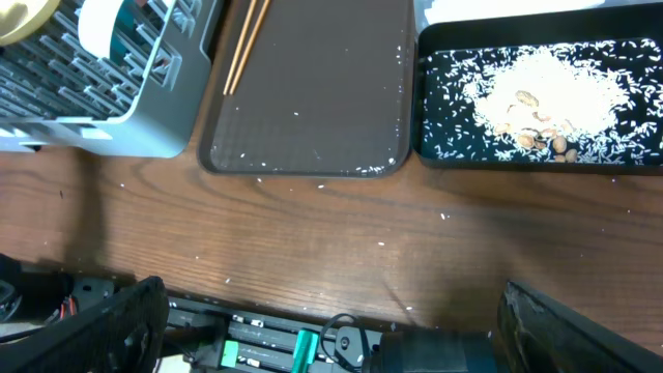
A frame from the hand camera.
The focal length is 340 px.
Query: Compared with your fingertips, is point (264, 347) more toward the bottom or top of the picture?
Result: bottom
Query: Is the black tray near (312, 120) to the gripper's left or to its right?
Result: left
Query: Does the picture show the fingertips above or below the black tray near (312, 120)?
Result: below
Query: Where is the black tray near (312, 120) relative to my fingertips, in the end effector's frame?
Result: left by 2.5 cm, down by 3.9 cm, forward by 38.1 cm
